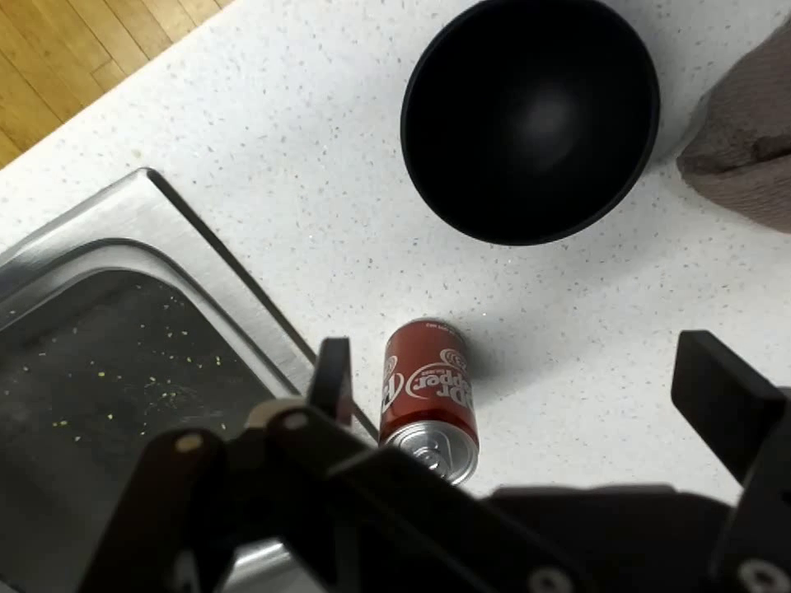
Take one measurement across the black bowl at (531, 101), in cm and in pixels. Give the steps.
Physical span ≈ 12.4 cm
Edge pixels: (401, 122), (657, 122)
Apparent span = 657 - 401 = 256 px
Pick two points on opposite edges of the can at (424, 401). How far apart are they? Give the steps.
Physical span ≈ 5.4 cm
Edge pixels: (382, 401), (472, 401)
Apparent span = 472 - 382 = 90 px
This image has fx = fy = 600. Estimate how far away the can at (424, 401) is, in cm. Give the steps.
Distance = focal length · physical span / apparent span = 600 · 5.4 / 90 = 36.0 cm
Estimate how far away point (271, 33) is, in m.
0.324
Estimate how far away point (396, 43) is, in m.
0.324
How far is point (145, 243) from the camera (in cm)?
38.5
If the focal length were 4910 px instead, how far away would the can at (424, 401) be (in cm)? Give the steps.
Distance = focal length · physical span / apparent span = 4910 · 5.4 / 90 = 294.6 cm
